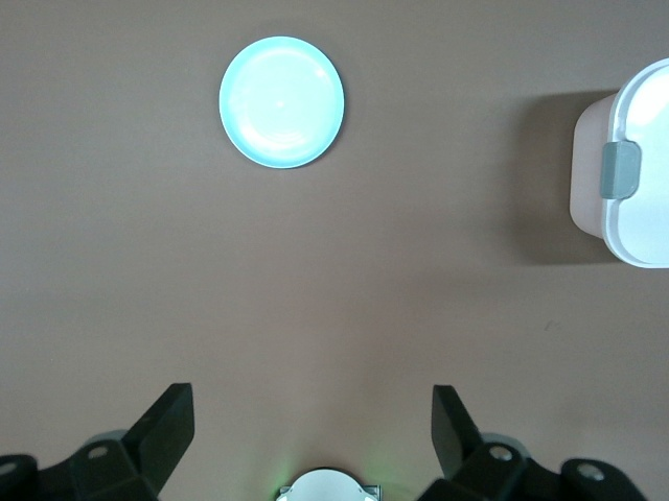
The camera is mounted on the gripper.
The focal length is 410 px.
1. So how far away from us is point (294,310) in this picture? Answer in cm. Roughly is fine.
68 cm.
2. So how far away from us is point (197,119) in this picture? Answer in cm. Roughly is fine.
62 cm.
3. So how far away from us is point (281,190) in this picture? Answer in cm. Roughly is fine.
64 cm.
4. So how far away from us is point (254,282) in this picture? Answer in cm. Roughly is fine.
67 cm.
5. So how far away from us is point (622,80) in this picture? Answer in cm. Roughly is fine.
58 cm.
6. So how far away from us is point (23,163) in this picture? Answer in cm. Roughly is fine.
65 cm.
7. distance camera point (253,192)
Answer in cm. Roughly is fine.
64 cm.
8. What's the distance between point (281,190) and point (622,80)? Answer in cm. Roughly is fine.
53 cm.
